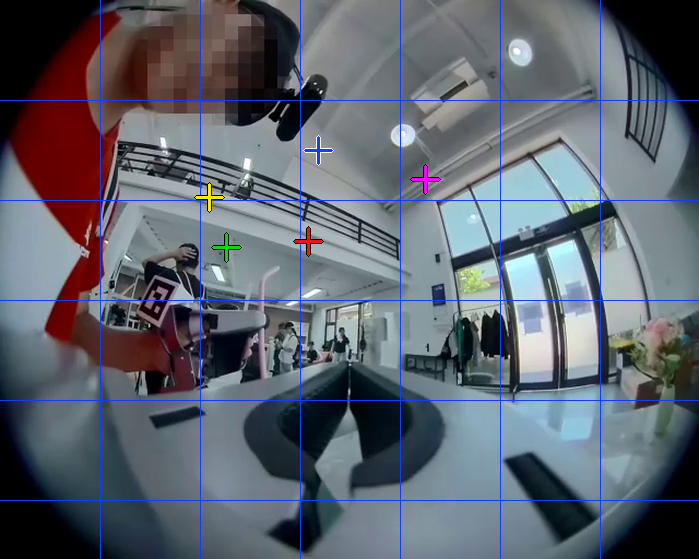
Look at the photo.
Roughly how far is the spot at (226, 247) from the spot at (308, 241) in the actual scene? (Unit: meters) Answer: Approximately 1.59 m.
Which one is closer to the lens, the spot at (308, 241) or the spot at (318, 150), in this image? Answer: The spot at (308, 241) is closer to the camera.
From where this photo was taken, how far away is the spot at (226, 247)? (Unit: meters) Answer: About 2.60 m from the camera.
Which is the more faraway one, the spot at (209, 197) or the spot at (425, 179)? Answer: The spot at (425, 179), I'd say.
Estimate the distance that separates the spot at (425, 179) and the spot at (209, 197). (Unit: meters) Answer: Best guess: 4.39 m.
